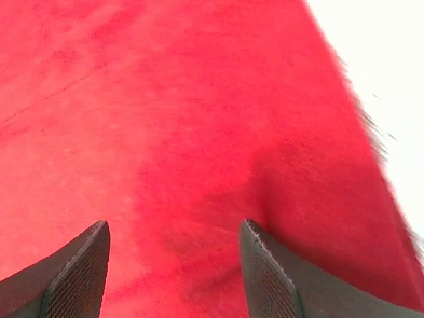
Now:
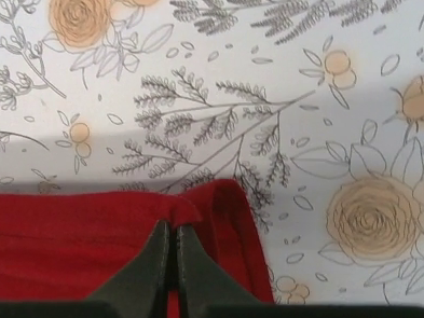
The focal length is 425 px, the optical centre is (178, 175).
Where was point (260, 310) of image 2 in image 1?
on the gripper
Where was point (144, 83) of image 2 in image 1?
out of view
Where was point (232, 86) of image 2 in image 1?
out of view
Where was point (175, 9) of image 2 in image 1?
out of view
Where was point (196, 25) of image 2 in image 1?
out of view
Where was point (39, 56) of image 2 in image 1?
out of view
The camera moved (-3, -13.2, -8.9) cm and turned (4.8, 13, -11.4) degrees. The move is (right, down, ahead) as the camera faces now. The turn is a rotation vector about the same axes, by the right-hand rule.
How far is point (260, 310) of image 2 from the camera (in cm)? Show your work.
Same point in image 1: it moves with the camera, so can't triangulate
Depth by eye ≈ 3.4 cm
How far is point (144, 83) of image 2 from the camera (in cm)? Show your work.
Same point in image 1: out of view, so can't triangulate
Depth by eye ≈ 22.1 cm
